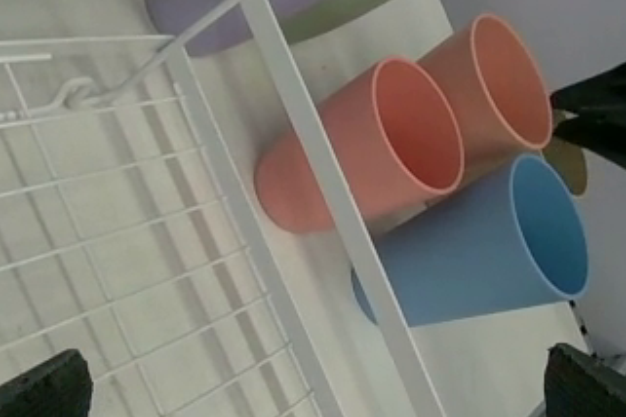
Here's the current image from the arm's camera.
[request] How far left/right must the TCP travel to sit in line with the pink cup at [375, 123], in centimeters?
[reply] 3.0 cm right
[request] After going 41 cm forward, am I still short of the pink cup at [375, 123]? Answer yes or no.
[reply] no
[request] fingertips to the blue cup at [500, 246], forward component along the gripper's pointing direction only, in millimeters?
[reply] 188 mm
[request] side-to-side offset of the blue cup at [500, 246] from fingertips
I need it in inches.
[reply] 3.9 in right
